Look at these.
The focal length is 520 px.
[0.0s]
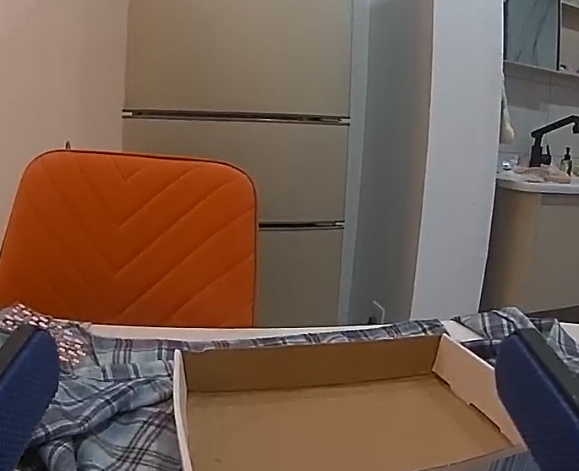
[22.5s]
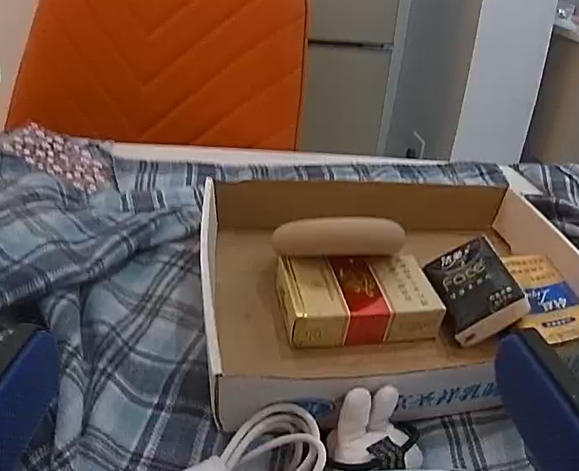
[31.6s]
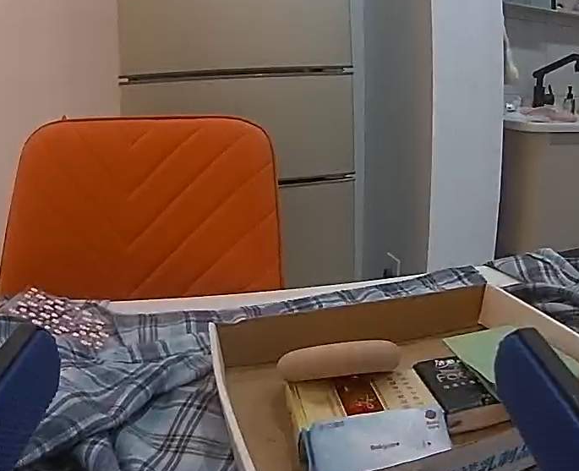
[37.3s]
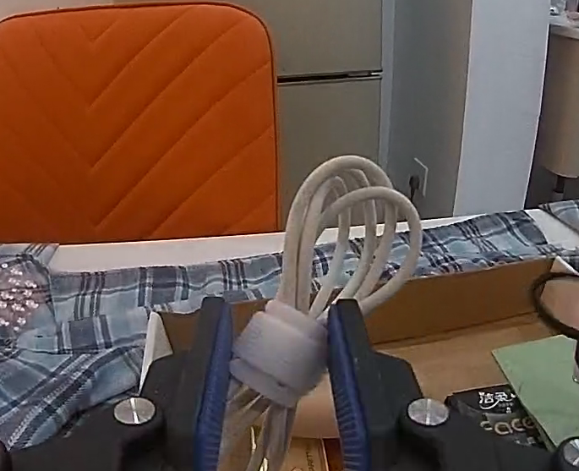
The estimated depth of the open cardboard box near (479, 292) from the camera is 1.0 ft.
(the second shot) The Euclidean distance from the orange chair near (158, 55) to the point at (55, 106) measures 0.5 ft.
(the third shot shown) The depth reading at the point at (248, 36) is 3.5 ft.
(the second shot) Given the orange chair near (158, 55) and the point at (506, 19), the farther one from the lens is the point at (506, 19).
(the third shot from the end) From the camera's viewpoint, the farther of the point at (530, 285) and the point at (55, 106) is the point at (55, 106).
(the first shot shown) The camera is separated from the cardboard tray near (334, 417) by 1.3 ft.
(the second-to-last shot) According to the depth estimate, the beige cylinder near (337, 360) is 1.1 ft from the camera.
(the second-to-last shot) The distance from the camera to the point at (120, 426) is 1.0 ft.
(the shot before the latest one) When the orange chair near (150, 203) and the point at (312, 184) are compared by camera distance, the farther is the point at (312, 184).
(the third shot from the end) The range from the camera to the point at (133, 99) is 1.8 ft.
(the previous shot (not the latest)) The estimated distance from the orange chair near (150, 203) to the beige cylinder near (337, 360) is 1.2 ft.
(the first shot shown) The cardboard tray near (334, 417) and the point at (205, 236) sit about 1.0 ft from each other.
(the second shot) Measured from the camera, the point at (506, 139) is 4.5 ft away.
